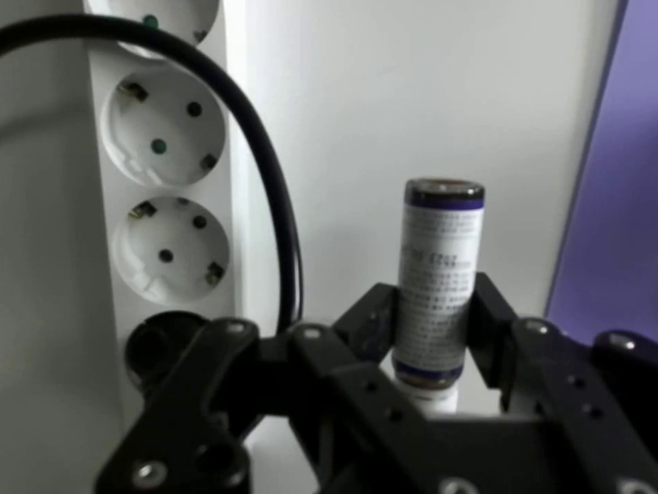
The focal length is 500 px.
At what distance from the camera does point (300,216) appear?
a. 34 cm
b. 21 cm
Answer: b
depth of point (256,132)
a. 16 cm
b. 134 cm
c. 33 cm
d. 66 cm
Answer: a
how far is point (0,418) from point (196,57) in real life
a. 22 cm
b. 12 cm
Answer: a
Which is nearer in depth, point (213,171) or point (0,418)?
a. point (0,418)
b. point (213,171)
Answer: b
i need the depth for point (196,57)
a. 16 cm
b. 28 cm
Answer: a
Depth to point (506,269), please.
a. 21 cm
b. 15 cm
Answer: a
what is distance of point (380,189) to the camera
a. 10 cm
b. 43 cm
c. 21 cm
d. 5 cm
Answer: c
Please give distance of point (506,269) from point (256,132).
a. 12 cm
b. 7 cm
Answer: a
